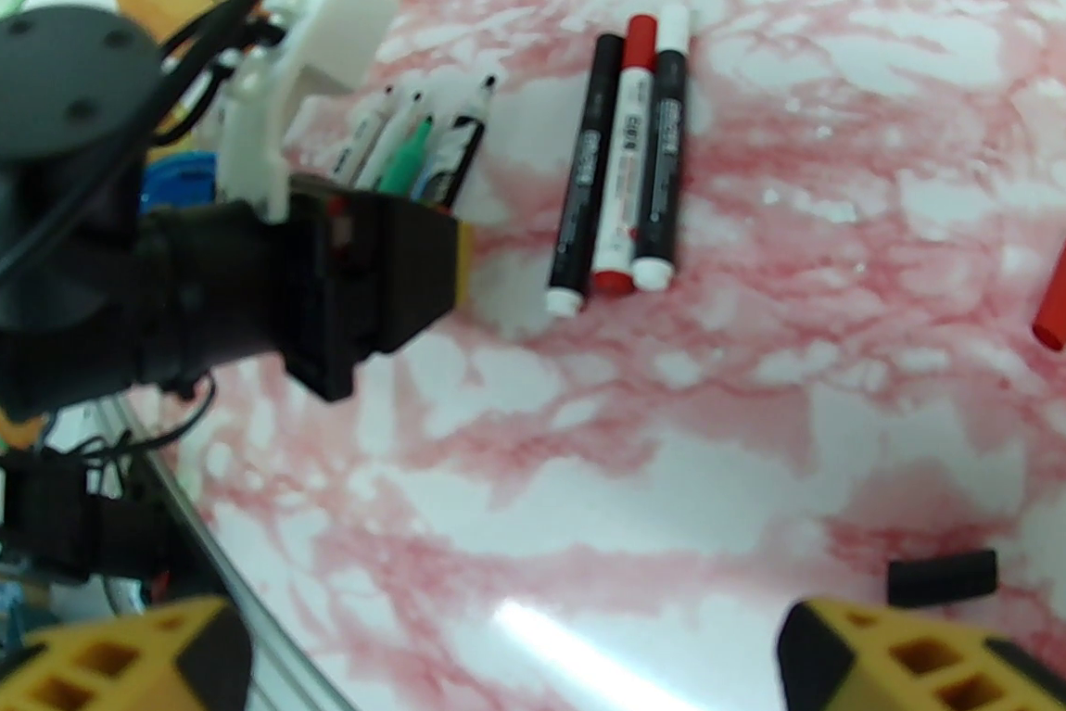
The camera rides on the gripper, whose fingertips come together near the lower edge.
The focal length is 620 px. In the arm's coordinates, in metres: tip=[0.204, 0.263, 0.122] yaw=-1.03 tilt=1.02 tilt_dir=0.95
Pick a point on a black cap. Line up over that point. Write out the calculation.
Black cap: at (943, 577)
Spot straight below the gripper: (723, 619)
Gap right in the image ≈ 0.075 m
Gap up in the image ≈ 0.001 m
Image right, in the arm's axes = (cos(yaw), sin(yaw)) = (cos(-1.03), sin(-1.03)) = (0.515, -0.857)
Image up, in the arm's axes = (-sin(yaw), cos(yaw)) = (0.857, 0.515)
Move = gap right · image right + gap up · image up = 0.075 · (0.515, -0.857) + 0.001 · (0.857, 0.515) = (0.039, -0.064) m
Goal = tip + move = (0.204, 0.263) + (0.039, -0.064) = (0.243, 0.199) m
Length of the move = √(0.039² + (-0.064)²) = 0.075 m
Already lined up (within 0.02 m)? 0.075 ≥ 0.02, so no
